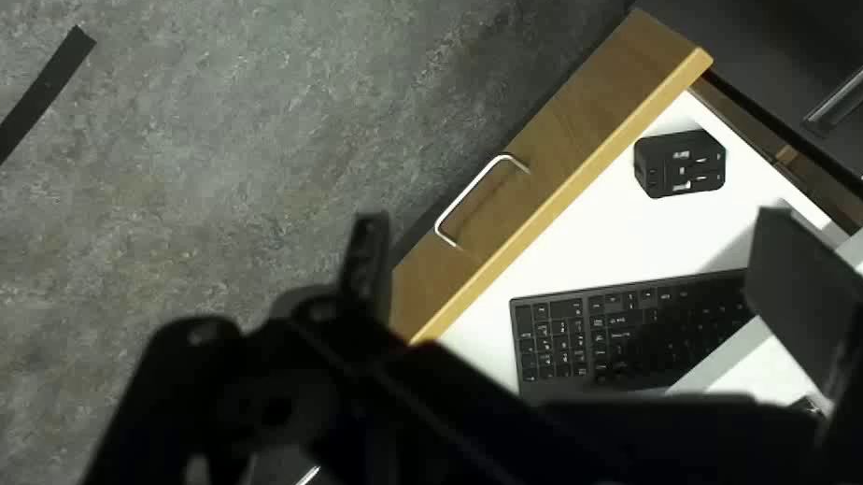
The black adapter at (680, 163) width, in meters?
roughly 0.062 meters
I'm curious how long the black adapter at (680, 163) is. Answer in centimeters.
Looks like 8.8 centimeters.
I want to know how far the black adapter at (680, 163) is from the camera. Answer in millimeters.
The depth is 652 millimeters.
